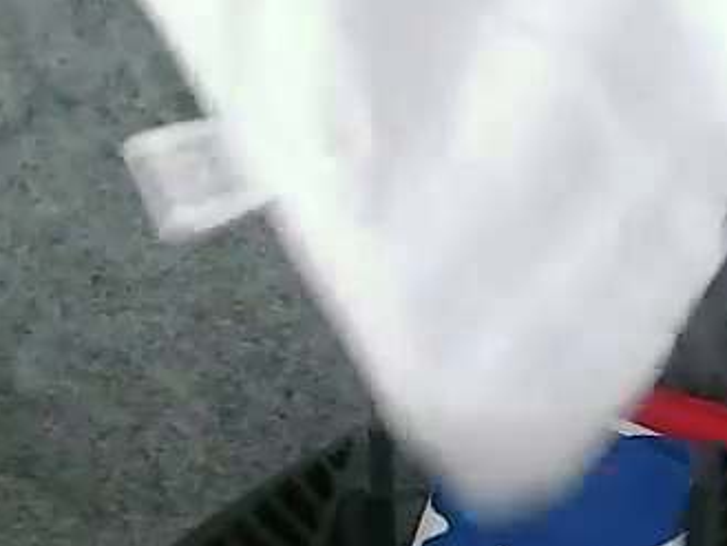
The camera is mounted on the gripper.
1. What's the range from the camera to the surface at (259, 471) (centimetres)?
24.5 centimetres
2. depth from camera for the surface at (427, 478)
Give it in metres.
0.244 metres
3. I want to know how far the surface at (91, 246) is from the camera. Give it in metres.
0.224 metres
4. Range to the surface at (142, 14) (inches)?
8.0 inches
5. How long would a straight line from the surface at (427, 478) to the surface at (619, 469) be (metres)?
0.062 metres
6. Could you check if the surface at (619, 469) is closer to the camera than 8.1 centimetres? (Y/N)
N
